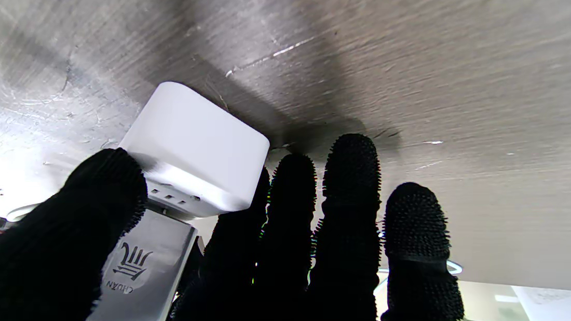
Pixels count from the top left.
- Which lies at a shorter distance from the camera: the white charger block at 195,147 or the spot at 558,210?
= white charger block at 195,147
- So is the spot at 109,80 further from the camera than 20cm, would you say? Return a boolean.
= False
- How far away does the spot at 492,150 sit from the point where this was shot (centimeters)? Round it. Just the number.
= 10
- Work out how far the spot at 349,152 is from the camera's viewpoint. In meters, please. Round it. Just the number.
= 0.09
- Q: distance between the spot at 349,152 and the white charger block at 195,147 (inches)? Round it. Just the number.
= 2
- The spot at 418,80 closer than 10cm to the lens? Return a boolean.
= True
